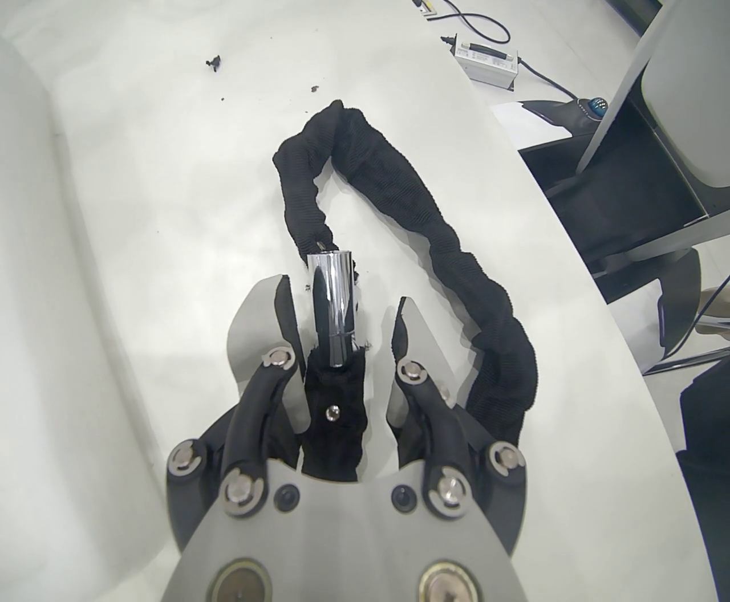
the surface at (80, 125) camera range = 16.1 centimeters
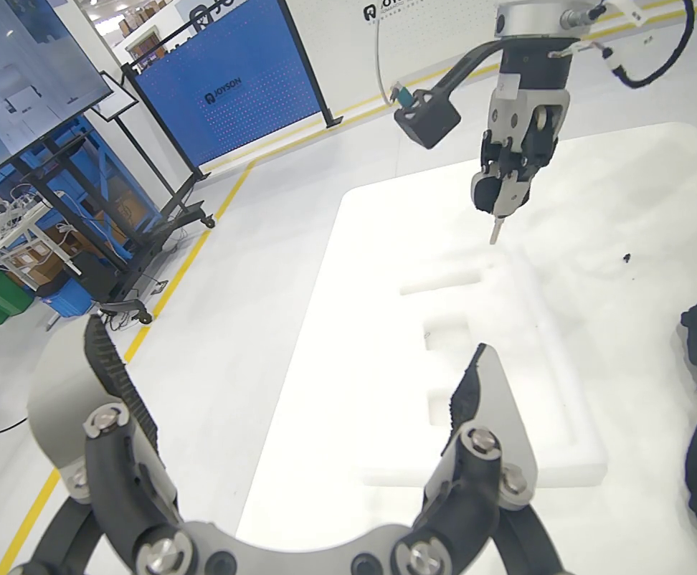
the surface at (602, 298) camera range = 41.4 centimeters
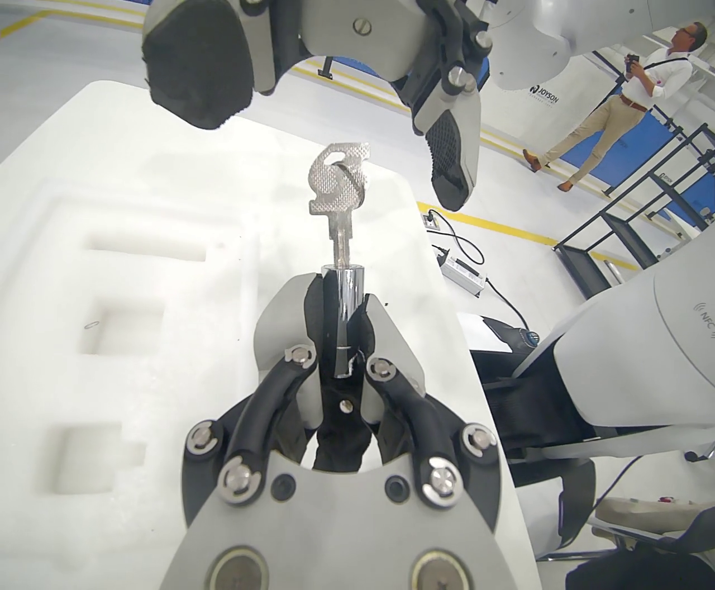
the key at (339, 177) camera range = 10.1 centimeters
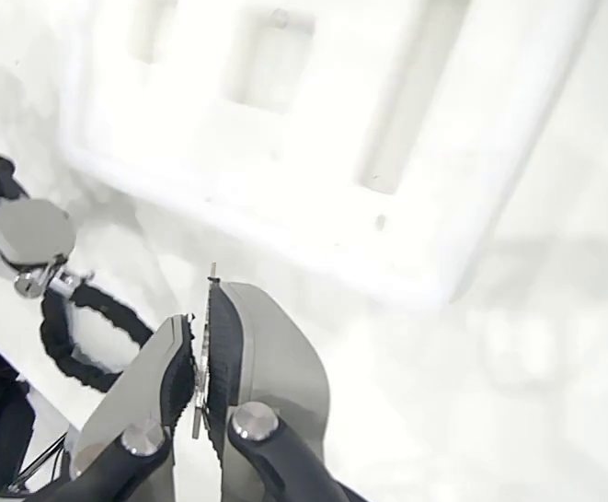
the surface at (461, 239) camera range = 23.7 centimeters
